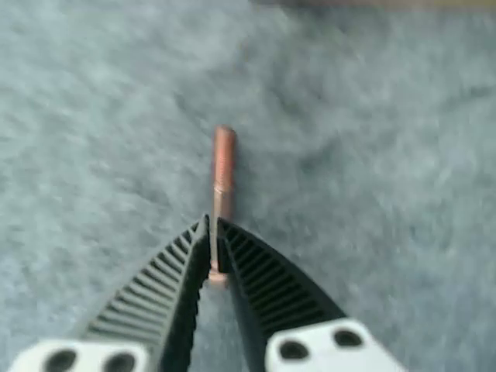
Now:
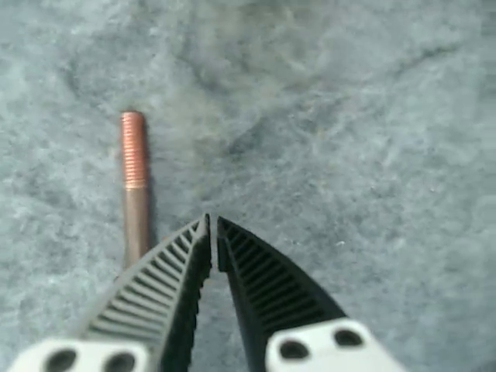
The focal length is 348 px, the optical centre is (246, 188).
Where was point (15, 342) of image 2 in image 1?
hidden
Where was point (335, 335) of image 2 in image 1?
on the gripper
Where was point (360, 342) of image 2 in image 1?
on the gripper
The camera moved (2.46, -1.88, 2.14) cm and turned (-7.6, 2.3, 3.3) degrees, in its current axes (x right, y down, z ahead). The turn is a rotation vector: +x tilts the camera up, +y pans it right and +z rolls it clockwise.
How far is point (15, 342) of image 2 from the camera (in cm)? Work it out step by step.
Match in image 1: hidden, so can't triangulate
Estimated depth ≈ 14.5 cm
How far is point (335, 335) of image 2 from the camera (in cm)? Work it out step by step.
Match in image 1: it moves with the camera, so can't triangulate
Estimated depth ≈ 7.7 cm
